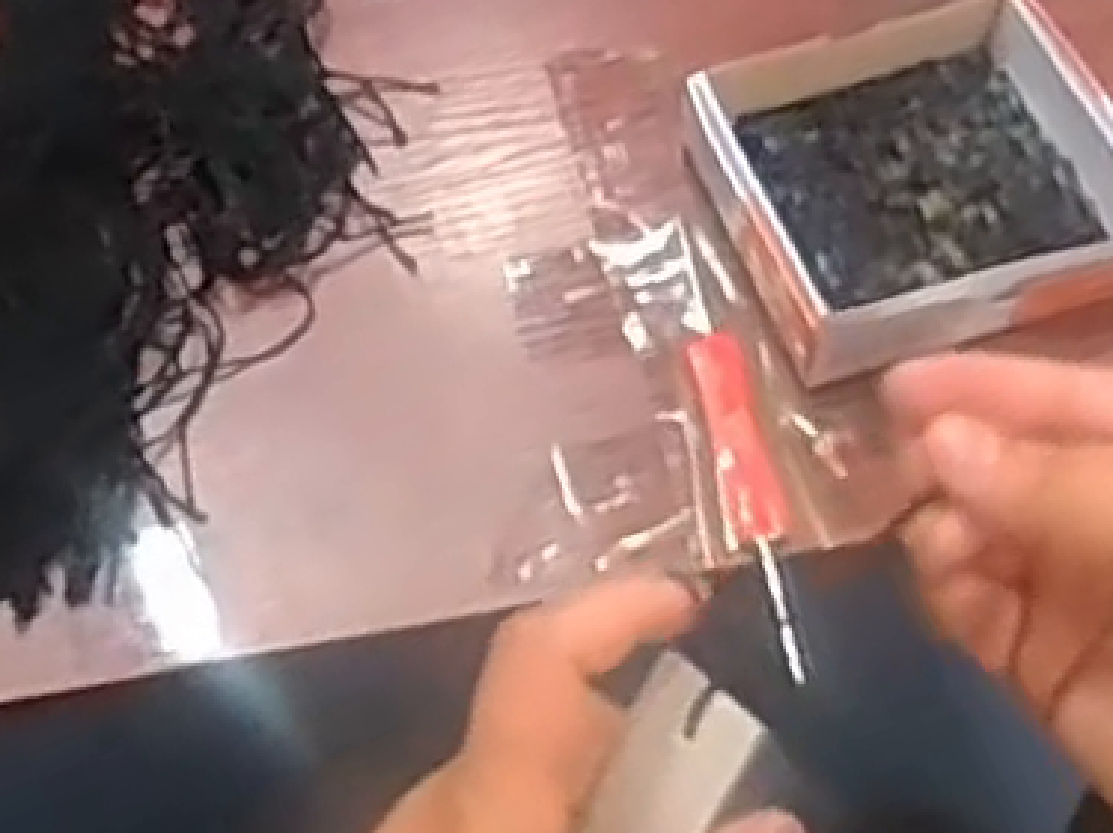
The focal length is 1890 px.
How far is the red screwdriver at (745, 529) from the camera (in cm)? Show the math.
Edge pixels: (714, 330), (793, 685)
True size across the line of sight ≈ 10.0 cm
Apparent size = √((793 - 714)² + (685 - 330)²) = 364 px
Distance from the camera = focal length × true size / apparent size = 1890 × 10.0 / 364 = 51.9 cm
